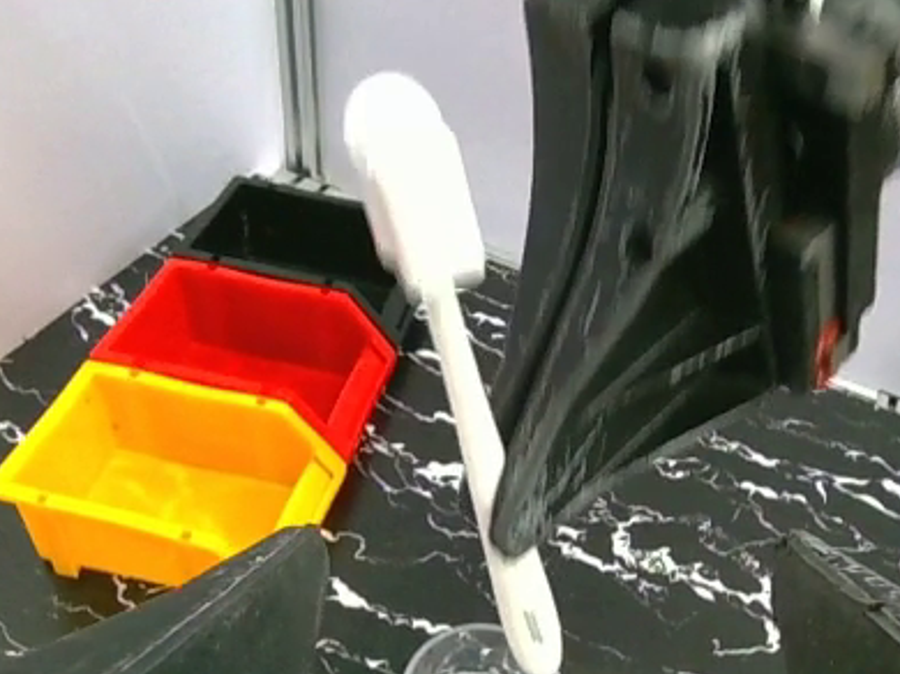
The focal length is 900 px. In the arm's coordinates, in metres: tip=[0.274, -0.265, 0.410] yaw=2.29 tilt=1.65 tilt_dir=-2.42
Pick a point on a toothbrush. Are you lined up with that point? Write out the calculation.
Toothbrush: at (400, 139)
Spot straight below the gripper: below the image
Offset right in the image ≈ -0.029 m
Offset up in the image ≈ 0.038 m
Image right, in the arm's axes = (cos(yaw), sin(yaw)) = (cos(2.29), sin(2.29)) = (-0.659, 0.752)
Image up, in the arm's axes = (-sin(yaw), cos(yaw)) = (-0.752, -0.659)
Move = offset right * image right + offset up * image up = -0.029 * (-0.659, 0.752) + 0.038 * (-0.752, -0.659) = (-0.009, -0.047) m
New position = tip + move = (0.274, -0.265) + (-0.009, -0.047) = (0.265, -0.312) m
Distance to move = sqrt((-0.009)^2 + (-0.047)^2) = 0.048 m
Lined up (within 0.02 m)? 0.048 >= 0.02, so no
